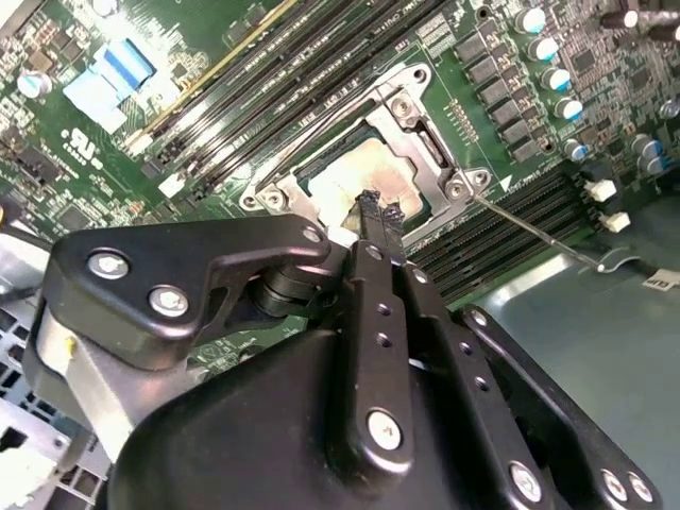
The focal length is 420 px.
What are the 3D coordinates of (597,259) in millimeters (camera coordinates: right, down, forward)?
(127, 3, 205)

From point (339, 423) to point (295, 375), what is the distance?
14 mm

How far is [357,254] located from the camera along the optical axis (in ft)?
0.378

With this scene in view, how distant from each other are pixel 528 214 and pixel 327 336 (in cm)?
15.4

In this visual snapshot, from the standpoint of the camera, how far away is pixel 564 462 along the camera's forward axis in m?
0.086

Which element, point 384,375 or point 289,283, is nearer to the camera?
point 384,375

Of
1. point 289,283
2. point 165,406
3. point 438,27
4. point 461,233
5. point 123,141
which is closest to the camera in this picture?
point 165,406

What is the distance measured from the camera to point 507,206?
20.0 centimetres

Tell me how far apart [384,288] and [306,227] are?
28mm

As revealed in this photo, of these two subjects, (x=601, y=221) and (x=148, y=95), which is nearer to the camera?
(x=148, y=95)

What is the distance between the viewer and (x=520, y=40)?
16.7 centimetres

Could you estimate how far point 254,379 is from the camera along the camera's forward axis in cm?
6.9

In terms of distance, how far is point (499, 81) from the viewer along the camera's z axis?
16.8 centimetres

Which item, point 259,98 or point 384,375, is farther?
point 259,98

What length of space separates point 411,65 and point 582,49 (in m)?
0.070

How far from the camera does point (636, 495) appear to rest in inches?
3.11

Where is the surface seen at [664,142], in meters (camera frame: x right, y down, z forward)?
(0.148, -0.050, 0.189)

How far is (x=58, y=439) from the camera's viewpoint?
0.173m

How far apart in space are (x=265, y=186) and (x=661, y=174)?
187 millimetres

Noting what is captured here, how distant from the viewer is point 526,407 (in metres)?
0.101

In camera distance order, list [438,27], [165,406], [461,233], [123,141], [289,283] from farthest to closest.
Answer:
[461,233]
[123,141]
[438,27]
[289,283]
[165,406]

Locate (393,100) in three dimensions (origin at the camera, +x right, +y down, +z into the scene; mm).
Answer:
(23, -63, 173)

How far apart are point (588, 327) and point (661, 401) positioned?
43 mm
